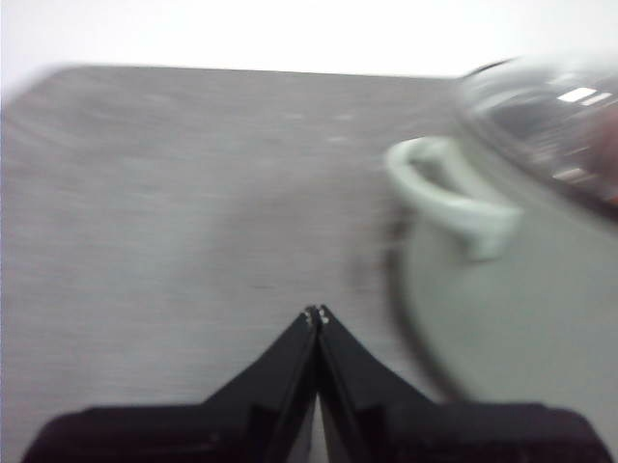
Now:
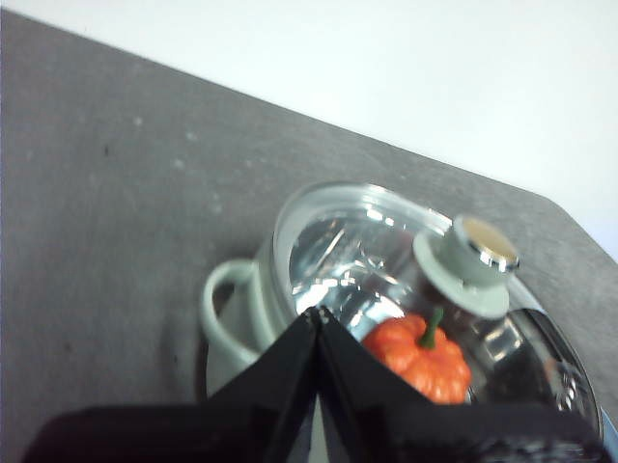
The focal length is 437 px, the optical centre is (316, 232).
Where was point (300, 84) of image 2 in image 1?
[441, 46]
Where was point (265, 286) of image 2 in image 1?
[460, 148]
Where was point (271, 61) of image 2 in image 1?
[406, 32]
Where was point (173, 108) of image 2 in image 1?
[321, 100]
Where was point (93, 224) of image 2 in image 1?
[271, 195]
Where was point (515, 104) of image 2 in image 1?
out of view
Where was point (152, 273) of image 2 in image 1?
[333, 226]
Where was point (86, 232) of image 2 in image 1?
[267, 202]
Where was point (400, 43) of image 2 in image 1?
out of view
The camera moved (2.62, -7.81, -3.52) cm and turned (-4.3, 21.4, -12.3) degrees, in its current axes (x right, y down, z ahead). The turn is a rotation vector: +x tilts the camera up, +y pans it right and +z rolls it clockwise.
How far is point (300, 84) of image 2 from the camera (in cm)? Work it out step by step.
Same point in image 1: (441, 46)
Lens distortion: small
With the camera's turn undone = (441, 46) rotated by (4.3, -21.4, 12.3) degrees = (316, 30)
Parallax in y = 30 − 84 = -54 px
Pixels from centre = 30 − 232 = -202 px
Depth = (focal length × move down − pixels from centre × move ahead) / parallax = (437 × (-7.81) − (-202) × (-3.52)) / (-54) = (-3412.97 − 711.04) / (-54) = -4124.01 / (-54) = 76.4 cm
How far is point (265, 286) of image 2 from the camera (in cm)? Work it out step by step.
Same point in image 1: (460, 148)
Lens distortion: small
With the camera's turn undone = (460, 148) rotated by (4.3, -21.4, 12.3) degrees = (311, 133)
Parallax in y = 133 − 286 = -153 px
Pixels from centre = 133 − 232 = -99 px
Depth = (focal length × move down − pixels from centre × move ahead) / parallax = (437 × (-7.81) − (-99) × (-3.52)) / (-153) = (-3412.97 − 348.48) / (-153) = -3761.45 / (-153) = 24.6 cm
